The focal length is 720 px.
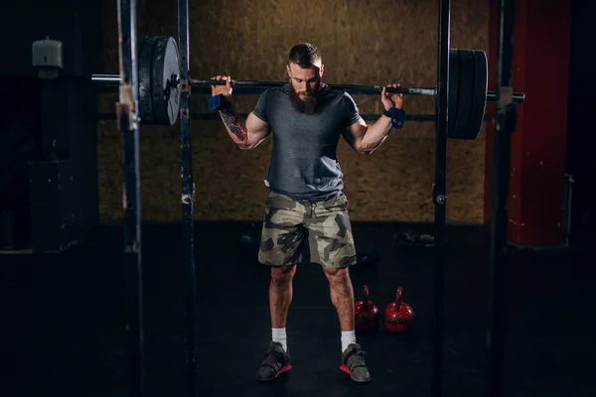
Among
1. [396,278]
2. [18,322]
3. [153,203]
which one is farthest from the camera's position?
[153,203]

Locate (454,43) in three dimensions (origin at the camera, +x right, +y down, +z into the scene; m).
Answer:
(1.31, -1.30, 6.02)

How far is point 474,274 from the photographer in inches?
176

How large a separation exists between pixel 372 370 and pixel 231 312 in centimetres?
103

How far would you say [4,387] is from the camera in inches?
108

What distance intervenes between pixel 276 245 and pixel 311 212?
0.19m

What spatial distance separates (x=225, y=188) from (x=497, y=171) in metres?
4.59

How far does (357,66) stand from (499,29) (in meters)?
4.39

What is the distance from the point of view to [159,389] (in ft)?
8.94

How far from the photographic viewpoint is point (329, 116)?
108 inches

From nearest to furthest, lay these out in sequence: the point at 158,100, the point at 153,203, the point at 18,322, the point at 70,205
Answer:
the point at 158,100
the point at 18,322
the point at 70,205
the point at 153,203

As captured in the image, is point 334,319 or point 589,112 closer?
point 334,319

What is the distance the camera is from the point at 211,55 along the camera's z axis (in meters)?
6.07

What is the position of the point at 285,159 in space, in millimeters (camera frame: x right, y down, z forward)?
(-48, -151, 2764)

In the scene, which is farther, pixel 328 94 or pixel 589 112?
pixel 589 112

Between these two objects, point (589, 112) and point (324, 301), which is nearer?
point (324, 301)

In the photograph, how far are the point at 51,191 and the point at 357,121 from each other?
290cm

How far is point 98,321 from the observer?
3.52m

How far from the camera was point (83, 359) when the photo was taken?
3.01m

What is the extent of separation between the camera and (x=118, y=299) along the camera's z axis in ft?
12.8

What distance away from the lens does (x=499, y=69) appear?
169 cm

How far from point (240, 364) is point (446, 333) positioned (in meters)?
1.01

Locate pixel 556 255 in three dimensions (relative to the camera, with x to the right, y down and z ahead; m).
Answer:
(1.78, 0.39, 4.94)
